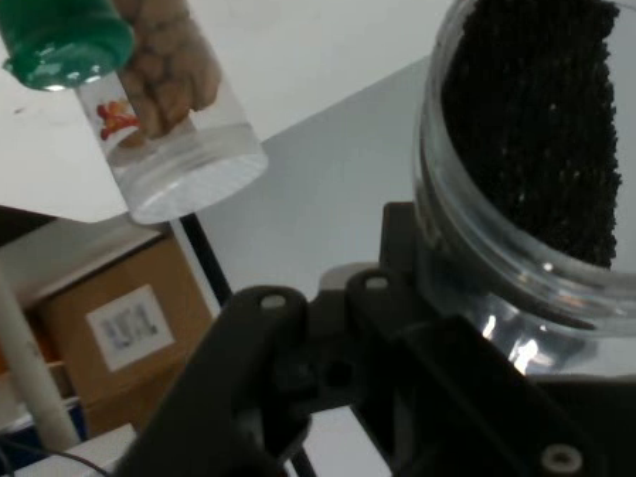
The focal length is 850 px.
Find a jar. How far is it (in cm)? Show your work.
Location: (180, 147)
Opposite edges: (82, 104), (208, 46)
Apparent size = sqrt((208 - 82)^2 + (104 - 46)^2) = 139 px
Real size ≈ 6.0 cm
Depth = focal length * real size / apparent size = 850 * 6.0 / 139 = 36.7 cm
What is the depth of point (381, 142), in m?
1.061
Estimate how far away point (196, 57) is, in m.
0.385
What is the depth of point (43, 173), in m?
0.605
